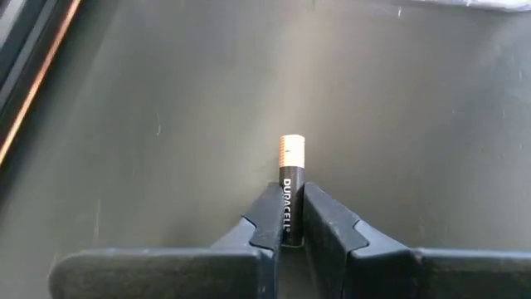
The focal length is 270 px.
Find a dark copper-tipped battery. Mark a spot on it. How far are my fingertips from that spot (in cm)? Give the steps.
Where the fingertips would meet: pixel (292, 199), depth ≈ 11.0 cm
Dark copper-tipped battery: pixel (292, 141), depth ≈ 11.0 cm
Forward = object depth − fingertip depth = 11.0 − 11.0 = 0.0 cm
Right of the fingertips ≈ 0.0 cm
Down from the fingertips ≈ -2.3 cm
Distance = √(forward² + right² + down²) = √(0.0² + 0.0² + (-2.3)²) = 2.3 cm
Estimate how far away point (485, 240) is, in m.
0.107
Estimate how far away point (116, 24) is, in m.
0.133
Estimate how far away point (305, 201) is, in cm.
9.1
